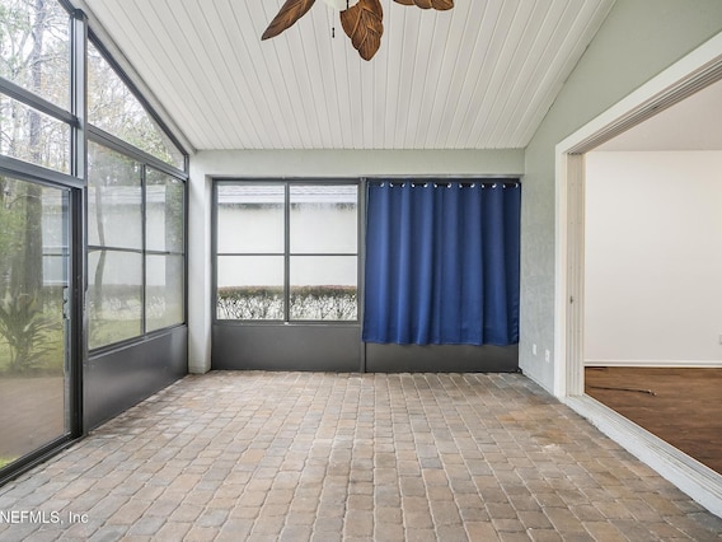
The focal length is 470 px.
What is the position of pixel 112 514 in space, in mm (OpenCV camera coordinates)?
(-1222, 1197, 2300)

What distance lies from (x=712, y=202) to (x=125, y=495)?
6598 millimetres

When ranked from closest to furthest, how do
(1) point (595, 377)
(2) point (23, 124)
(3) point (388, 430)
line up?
(2) point (23, 124)
(3) point (388, 430)
(1) point (595, 377)

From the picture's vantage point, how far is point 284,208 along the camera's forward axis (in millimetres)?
5543

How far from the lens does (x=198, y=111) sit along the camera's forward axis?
4553 mm

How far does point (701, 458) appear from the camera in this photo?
291 cm

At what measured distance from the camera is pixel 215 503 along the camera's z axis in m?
2.43

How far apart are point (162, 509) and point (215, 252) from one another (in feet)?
11.6

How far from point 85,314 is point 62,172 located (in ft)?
3.31

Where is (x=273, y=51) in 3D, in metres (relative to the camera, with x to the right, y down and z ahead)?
(-0.70, -1.76, 3.77)

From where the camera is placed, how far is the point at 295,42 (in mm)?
3687

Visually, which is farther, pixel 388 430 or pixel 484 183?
pixel 484 183

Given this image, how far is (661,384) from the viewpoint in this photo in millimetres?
4811

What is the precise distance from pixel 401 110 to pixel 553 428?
3086 millimetres

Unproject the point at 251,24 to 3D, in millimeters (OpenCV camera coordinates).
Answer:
(-816, -1826, 3485)

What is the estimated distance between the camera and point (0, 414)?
2.65 m

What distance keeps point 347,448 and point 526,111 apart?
11.5 ft

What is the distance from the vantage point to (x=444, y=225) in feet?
17.8

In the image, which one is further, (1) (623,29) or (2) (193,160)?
(2) (193,160)

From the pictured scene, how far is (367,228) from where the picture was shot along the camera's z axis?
17.9ft

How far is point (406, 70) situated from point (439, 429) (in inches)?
115

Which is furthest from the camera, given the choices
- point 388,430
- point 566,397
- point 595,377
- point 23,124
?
point 595,377

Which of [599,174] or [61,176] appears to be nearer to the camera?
[61,176]
